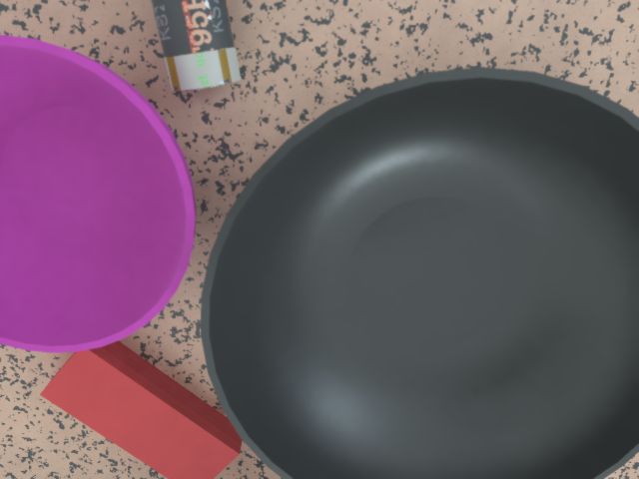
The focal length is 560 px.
Input: How far from the camera would you say the block at (144, 412) is?
Output: It's roughly 25.5 cm from the lens.
Input: Which is further into the scene, the battery at (197, 43) or the surface at (298, 88)?
Output: The surface at (298, 88) is the more distant one.
Input: I want to know how far the bowl at (436, 285) is from the camera.
Output: The camera is 24.7 cm from the bowl at (436, 285).
